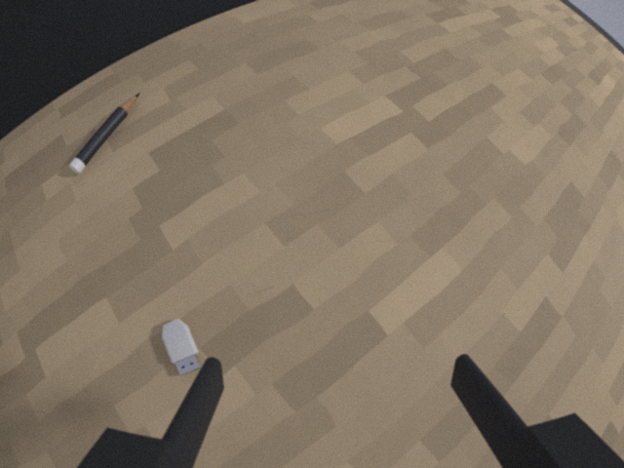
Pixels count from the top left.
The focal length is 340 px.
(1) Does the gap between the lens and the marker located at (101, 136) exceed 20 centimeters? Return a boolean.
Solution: True
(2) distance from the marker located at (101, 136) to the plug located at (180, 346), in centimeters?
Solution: 19.2 centimeters or so.
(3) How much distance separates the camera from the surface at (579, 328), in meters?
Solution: About 0.219 meters.
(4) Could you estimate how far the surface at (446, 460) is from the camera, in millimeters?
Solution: Somewhere near 179 millimeters.
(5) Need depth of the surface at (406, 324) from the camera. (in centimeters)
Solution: 21.6 centimeters or so.
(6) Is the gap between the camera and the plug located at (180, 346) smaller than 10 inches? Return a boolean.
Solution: True
